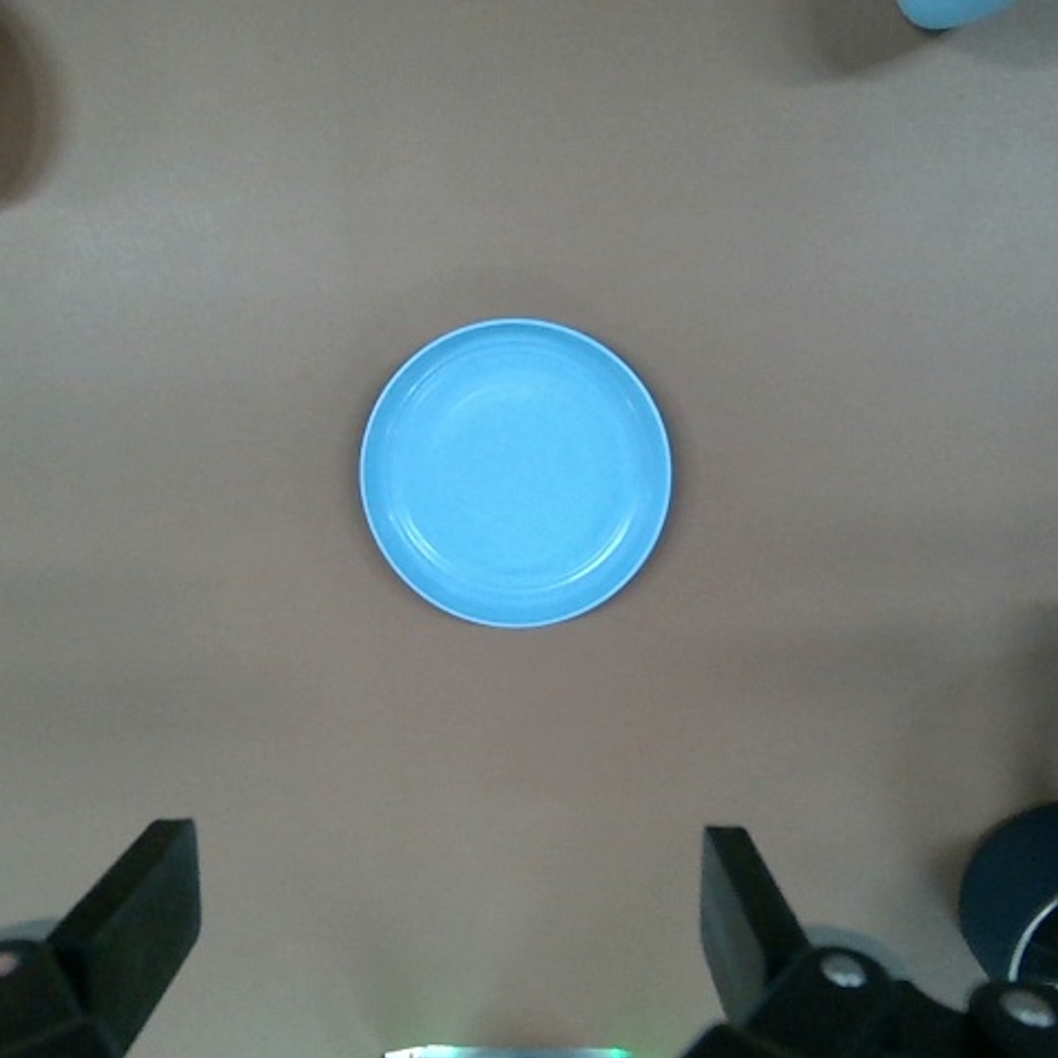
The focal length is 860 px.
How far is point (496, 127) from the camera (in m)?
0.53
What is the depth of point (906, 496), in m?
0.57
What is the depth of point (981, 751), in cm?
60.5
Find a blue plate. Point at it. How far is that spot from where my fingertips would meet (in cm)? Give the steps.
Where the fingertips would meet: at (458, 846), depth ≈ 16.4 cm
Blue plate: at (516, 454), depth ≈ 56.7 cm
Ahead = object depth − fingertip depth = 56.7 − 16.4 = 40.3 cm
Right of the fingertips ≈ 1.2 cm
Down from the fingertips ≈ -11.2 cm
Total distance = √(ahead² + right² + down²) = √(40.3² + 1.2² + (-11.2)²) = 41.8 cm
